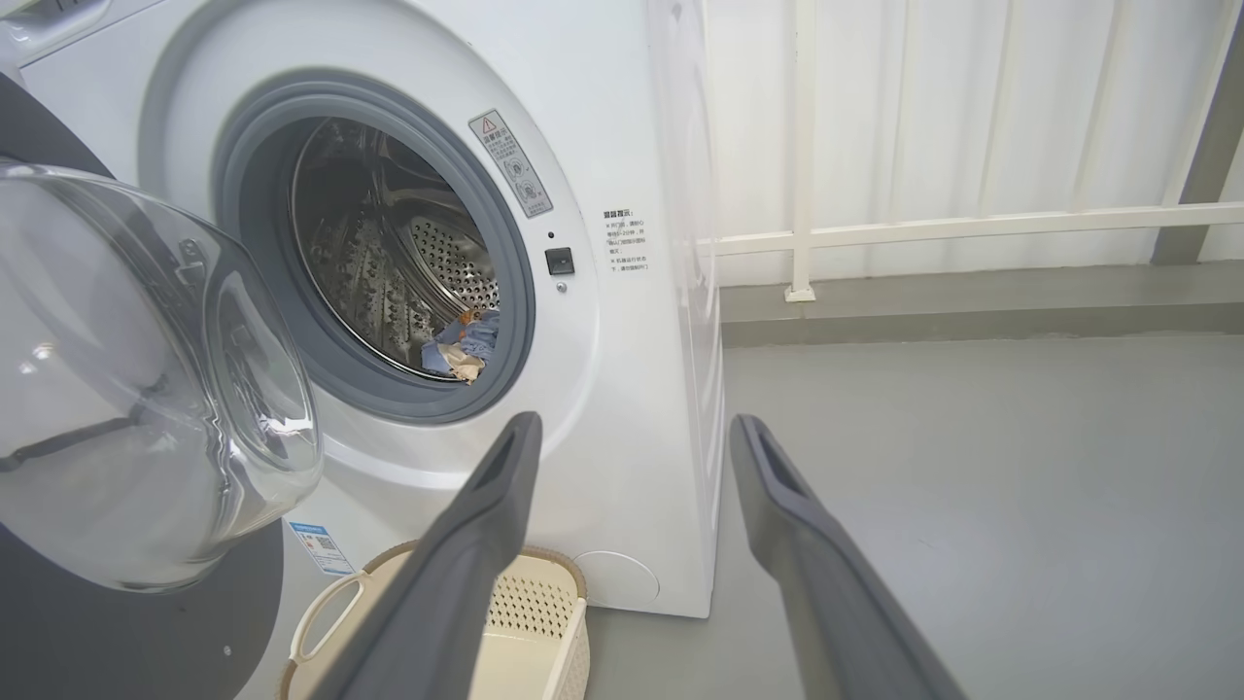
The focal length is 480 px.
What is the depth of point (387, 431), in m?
0.526
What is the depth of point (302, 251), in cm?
51.6
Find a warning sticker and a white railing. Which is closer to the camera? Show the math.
Warning sticker: pixel (490, 127), depth ≈ 34.4 cm
White railing: pixel (801, 239), depth ≈ 104.5 cm
Comparison: 34.4 < 104.5
Closer to the camera: warning sticker
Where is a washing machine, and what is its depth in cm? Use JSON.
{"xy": [442, 152], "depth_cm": 35.9}
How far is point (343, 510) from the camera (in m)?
0.591
